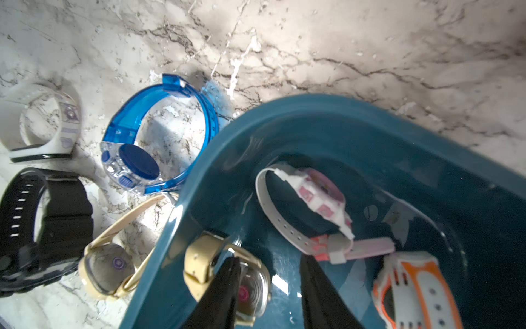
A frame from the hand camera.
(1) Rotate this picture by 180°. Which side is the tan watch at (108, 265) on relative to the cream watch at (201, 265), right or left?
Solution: right
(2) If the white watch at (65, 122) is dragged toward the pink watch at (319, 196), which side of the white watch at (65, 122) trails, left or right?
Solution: left
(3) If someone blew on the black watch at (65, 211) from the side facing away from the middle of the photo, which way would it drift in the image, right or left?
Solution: right
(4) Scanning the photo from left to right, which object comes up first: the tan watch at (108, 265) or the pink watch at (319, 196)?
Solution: the tan watch
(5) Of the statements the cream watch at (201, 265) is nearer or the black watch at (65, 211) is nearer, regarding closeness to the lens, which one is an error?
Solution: the black watch is nearer
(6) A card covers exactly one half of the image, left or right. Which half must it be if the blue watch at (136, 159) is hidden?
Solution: left
